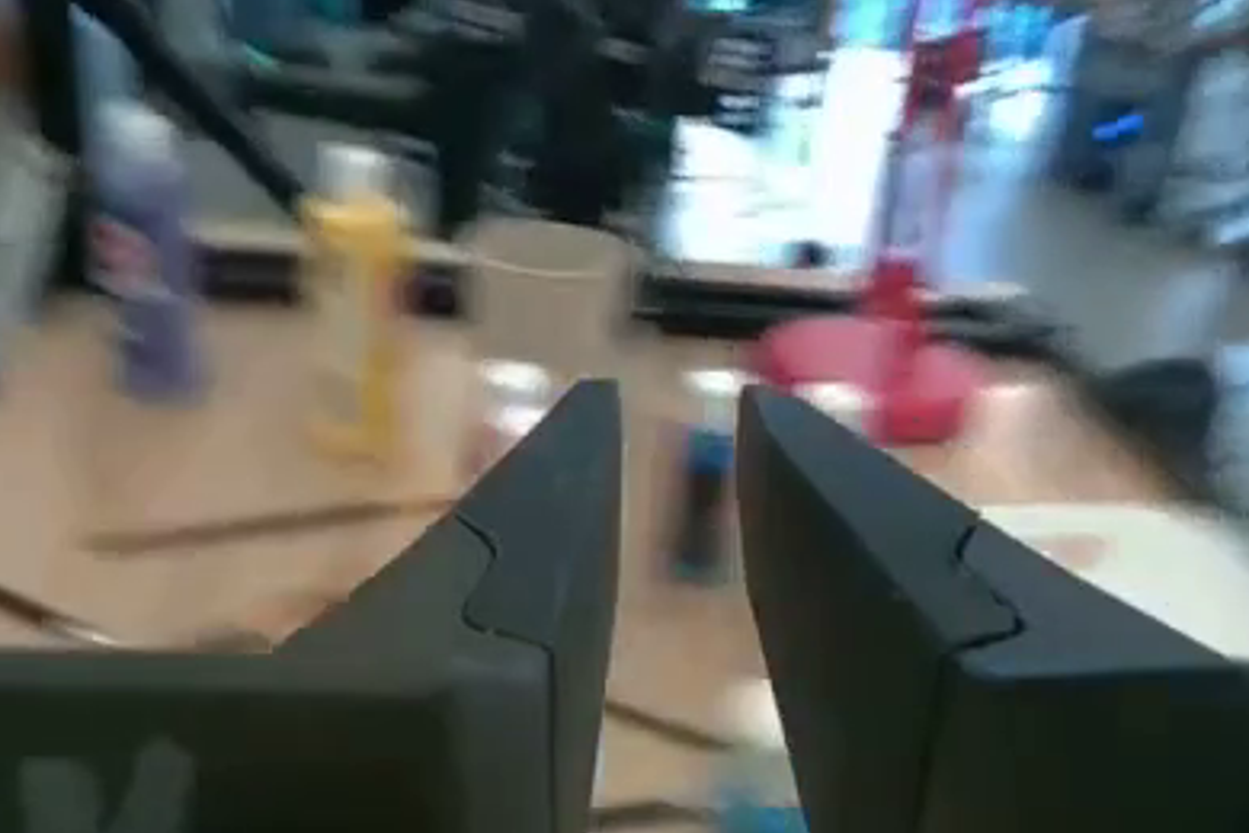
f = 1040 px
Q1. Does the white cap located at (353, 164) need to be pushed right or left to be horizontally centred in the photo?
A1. Right

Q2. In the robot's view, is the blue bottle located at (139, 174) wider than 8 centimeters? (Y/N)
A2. N

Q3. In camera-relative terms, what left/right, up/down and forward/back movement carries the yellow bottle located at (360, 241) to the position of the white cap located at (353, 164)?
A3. Left 0.3 centimeters / up 3.8 centimeters / forward 0.0 centimeters

